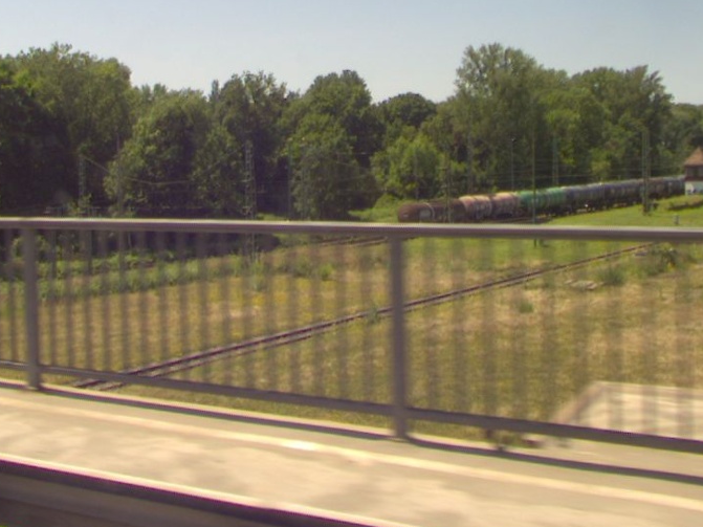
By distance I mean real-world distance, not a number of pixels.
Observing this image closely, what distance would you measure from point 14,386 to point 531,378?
23.0m

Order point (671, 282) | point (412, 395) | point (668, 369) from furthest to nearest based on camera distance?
point (671, 282), point (668, 369), point (412, 395)

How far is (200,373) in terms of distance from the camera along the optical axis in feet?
156

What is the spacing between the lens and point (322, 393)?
4346 centimetres

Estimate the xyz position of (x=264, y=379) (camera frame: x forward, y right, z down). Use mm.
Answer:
(45245, -3936, 4860)

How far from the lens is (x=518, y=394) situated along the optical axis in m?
43.5

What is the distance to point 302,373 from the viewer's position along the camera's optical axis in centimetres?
4662

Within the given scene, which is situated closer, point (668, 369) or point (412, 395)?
point (412, 395)

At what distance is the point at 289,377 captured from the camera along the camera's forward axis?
152ft

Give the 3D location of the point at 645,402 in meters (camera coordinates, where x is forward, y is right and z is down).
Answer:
(42.23, 11.20, 5.10)

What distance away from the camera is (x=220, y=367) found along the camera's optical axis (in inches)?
1941

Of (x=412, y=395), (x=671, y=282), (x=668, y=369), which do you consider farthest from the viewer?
(x=671, y=282)

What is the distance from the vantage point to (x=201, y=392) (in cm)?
4356

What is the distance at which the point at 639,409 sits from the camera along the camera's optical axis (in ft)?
135

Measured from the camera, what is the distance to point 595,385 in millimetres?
44933

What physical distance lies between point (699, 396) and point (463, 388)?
8971mm

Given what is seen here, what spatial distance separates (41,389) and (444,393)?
58.9ft

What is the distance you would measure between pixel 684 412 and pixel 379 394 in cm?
1147

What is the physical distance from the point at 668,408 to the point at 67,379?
25838 millimetres

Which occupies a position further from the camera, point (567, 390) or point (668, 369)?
point (668, 369)

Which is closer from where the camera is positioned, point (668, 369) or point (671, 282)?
point (668, 369)

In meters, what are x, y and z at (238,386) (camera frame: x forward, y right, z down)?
(44.16, -4.95, 5.01)

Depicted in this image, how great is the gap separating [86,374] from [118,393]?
16.0 feet
